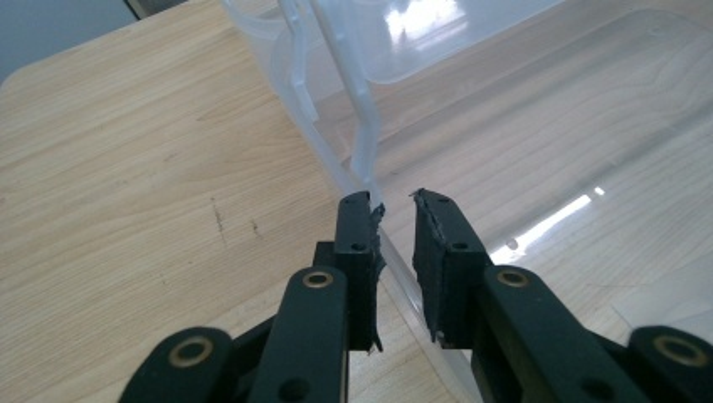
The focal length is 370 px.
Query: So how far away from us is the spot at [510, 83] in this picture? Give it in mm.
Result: It's 267 mm away.
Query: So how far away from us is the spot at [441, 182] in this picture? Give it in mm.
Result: It's 231 mm away.
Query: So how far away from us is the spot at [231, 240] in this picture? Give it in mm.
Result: It's 231 mm away.
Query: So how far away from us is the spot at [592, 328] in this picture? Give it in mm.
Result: It's 177 mm away.
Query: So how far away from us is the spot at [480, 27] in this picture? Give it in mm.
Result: It's 303 mm away.
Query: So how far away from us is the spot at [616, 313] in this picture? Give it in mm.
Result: It's 180 mm away.
